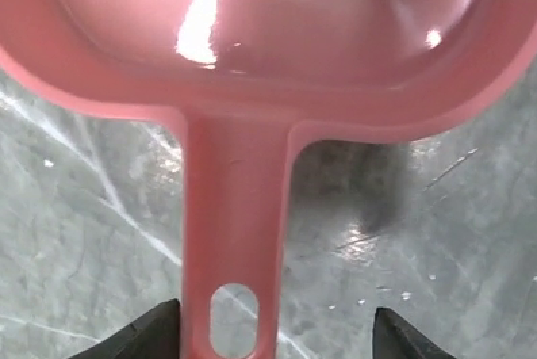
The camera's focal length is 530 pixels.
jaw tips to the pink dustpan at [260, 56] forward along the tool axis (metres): 0.059
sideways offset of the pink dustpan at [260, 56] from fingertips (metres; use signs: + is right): -0.006
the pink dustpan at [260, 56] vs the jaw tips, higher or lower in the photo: higher
